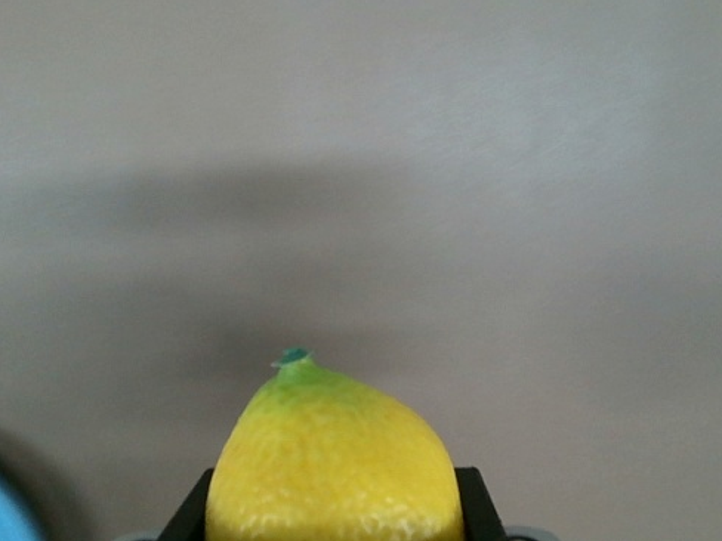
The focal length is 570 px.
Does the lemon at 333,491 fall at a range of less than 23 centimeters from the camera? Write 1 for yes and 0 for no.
1
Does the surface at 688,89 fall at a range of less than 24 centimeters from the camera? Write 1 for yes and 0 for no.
0
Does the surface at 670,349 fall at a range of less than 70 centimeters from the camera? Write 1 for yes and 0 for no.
1
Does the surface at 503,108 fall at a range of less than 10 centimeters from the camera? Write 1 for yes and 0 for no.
0
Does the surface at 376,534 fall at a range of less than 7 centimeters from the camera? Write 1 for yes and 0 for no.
0
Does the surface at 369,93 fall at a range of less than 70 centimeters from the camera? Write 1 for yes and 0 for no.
1
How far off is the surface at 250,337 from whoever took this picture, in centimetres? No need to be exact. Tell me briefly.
Around 33 centimeters.
